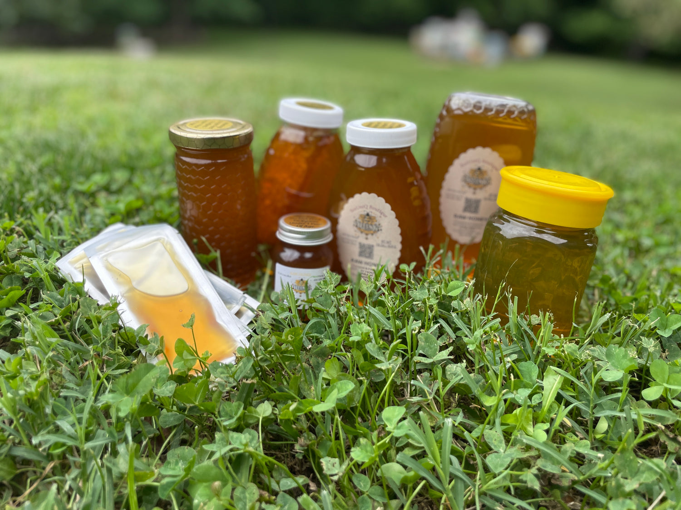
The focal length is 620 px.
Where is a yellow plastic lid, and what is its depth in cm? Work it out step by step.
Position in the image: (554, 196)
Edges: (499, 187), (604, 206)
Size in the image = sqrt((604 - 499)^2 + (206 - 187)^2) = 107 px
Real size: about 7.4 cm
Distance = focal length * real size / size in the image = 620 * 7.4 / 107 = 42.9 cm
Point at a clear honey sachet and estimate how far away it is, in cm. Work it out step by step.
Position in the image: (125, 235)
Edges: (70, 251), (258, 304)
Size in the image = sqrt((258 - 70)^2 + (304 - 251)^2) = 195 px
Real size: about 14.7 cm
Distance = focal length * real size / size in the image = 620 * 14.7 / 195 = 46.7 cm
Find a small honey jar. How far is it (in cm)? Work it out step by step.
Position in the image: (540, 241)
Edges: (523, 309), (560, 172)
Size in the image = sqrt((560 - 523)^2 + (309 - 172)^2) = 142 px
Real size: about 10.2 cm
Distance = focal length * real size / size in the image = 620 * 10.2 / 142 = 44.5 cm
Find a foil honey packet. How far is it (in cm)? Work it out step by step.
Position in the image: (166, 290)
Edges: (102, 237), (234, 350)
Size in the image = sqrt((234 - 102)^2 + (350 - 237)^2) = 174 px
Real size: about 12.7 cm
Distance = focal length * real size / size in the image = 620 * 12.7 / 174 = 45.3 cm
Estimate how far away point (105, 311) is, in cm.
41.3
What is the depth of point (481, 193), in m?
0.552
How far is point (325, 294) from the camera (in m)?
0.434
